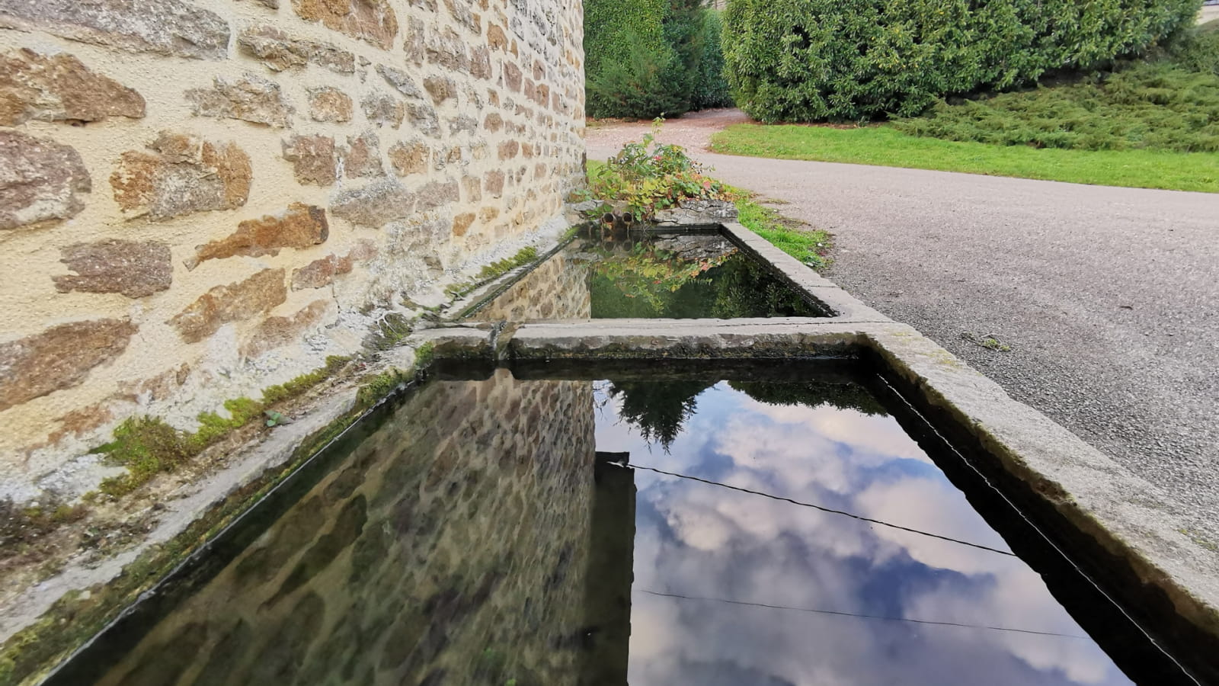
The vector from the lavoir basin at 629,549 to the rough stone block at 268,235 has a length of 90.6 cm.
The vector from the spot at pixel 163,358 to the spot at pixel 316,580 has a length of 44.6 cm.
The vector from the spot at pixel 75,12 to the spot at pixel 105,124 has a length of 14.9 cm.
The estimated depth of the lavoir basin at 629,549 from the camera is 107.0 cm.
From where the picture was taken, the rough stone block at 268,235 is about 133.8 cm away.
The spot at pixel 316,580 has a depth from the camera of 97.1 cm.
